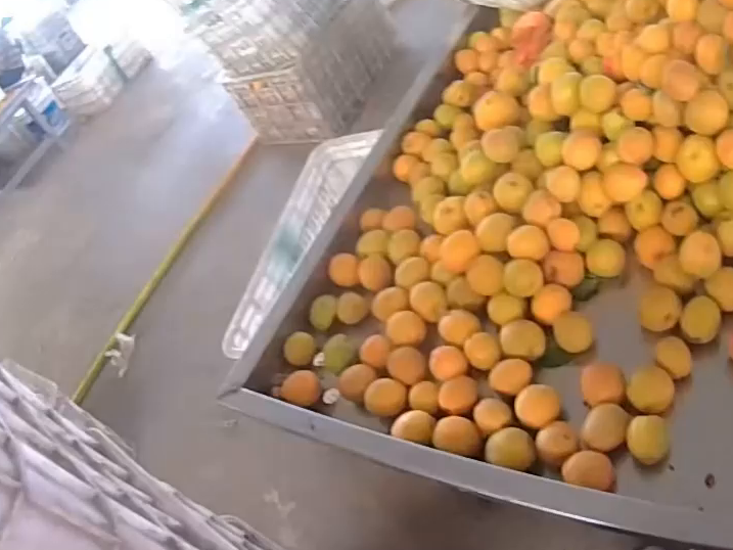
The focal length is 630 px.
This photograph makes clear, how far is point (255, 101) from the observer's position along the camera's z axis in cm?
183.1

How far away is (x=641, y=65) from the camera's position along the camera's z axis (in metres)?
0.62

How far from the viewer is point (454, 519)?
94.5cm

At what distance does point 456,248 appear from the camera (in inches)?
26.95

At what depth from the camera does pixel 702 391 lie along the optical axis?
519 mm

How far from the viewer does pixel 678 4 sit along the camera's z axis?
58.1 cm

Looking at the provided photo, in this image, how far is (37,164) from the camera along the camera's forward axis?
10.565 feet

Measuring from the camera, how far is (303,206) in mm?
1223

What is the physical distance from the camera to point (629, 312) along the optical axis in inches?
23.08
